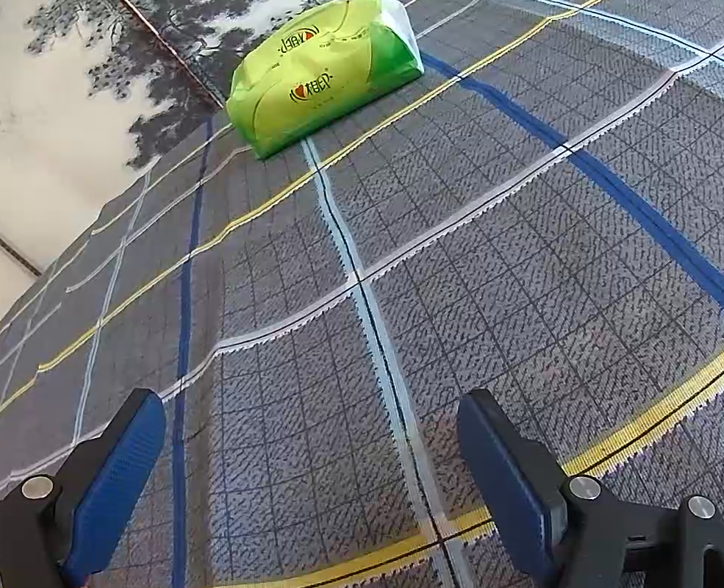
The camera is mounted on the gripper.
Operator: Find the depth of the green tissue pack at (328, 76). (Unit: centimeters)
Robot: ~26.7 centimeters.
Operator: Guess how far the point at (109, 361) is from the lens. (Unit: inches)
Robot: ~10.5 inches.
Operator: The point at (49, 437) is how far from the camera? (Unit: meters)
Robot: ~0.255 meters.
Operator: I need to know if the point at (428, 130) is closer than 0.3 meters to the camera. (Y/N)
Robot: Y.
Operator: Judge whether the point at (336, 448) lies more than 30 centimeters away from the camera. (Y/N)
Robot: N.
